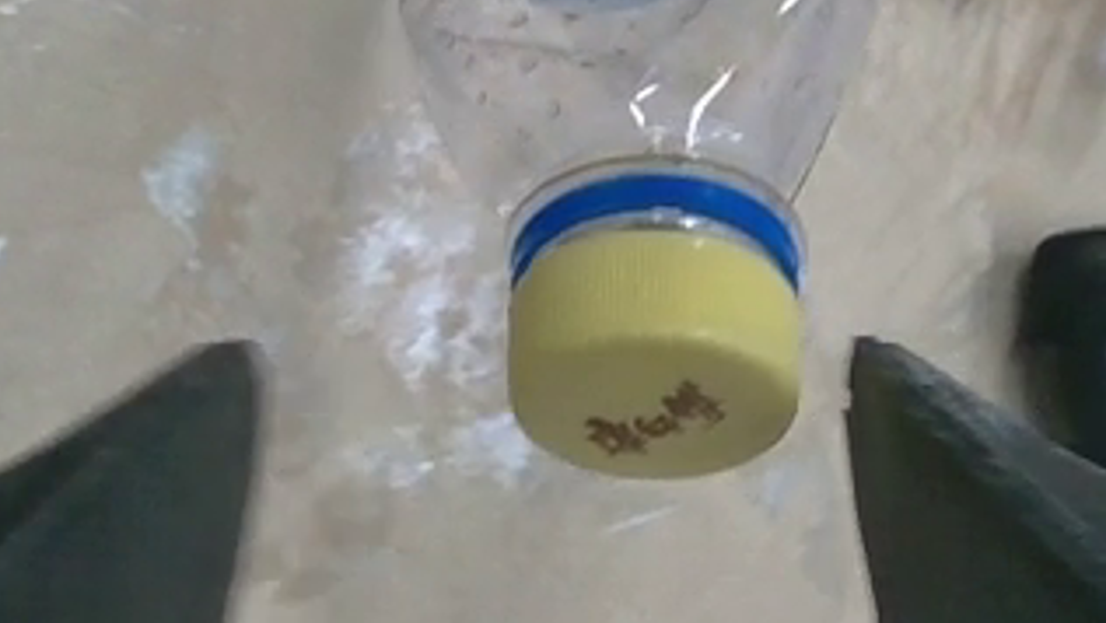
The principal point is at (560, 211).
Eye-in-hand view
Q: Identify the bottle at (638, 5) and give its position relative to the camera as x, y, z in inches, using the axes x right, y down, z forward.
A: (0.3, -0.9, 5.8)
